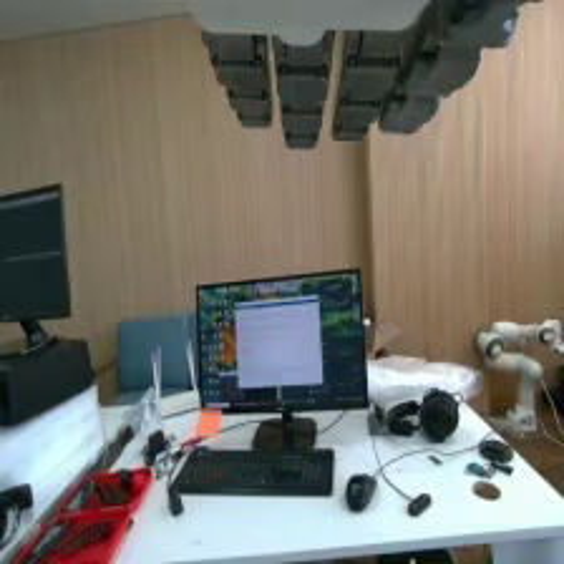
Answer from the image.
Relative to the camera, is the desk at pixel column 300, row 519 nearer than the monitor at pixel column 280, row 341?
yep

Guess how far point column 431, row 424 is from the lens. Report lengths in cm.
102.1 cm

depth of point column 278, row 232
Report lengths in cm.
277.1 cm

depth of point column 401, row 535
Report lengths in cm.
74.1 cm

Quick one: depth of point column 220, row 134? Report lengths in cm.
273.3 cm

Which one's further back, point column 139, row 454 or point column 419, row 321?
point column 419, row 321

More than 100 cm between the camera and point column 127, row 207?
yep

